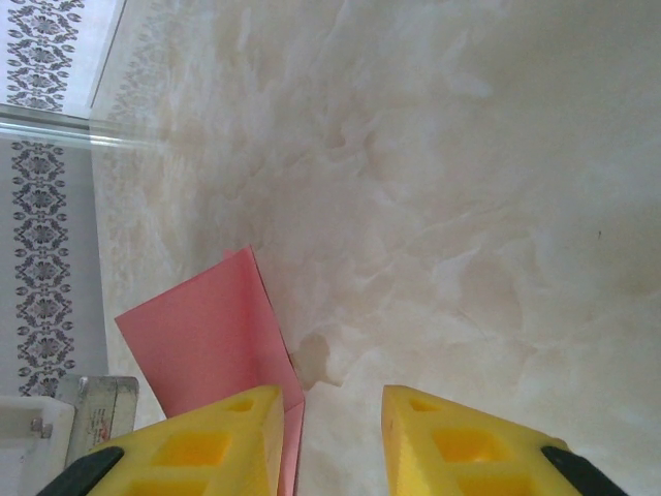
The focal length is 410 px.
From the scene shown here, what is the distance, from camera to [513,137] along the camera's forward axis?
123 millimetres

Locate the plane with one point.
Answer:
(201, 336)

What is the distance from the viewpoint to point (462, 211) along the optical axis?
0.451 feet

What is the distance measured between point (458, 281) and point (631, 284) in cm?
5.0

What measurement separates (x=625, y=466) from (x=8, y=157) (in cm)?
82.5

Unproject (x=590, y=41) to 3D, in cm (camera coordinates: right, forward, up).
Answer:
(6.9, 10.7, 5.6)

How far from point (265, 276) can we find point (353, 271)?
0.08 meters

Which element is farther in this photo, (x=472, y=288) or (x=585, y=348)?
(x=472, y=288)

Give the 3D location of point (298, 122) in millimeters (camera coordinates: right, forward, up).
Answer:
(-16, 209, 67)

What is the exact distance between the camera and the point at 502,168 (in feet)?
0.41

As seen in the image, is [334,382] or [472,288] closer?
[472,288]

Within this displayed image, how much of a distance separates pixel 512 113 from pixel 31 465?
22.0cm

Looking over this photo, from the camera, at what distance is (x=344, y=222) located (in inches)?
7.24

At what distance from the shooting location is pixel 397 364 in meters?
0.16

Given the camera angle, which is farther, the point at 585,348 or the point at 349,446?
the point at 349,446

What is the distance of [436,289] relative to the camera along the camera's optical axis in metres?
0.15

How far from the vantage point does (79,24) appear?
1.662 ft

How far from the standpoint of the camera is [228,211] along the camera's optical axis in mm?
274
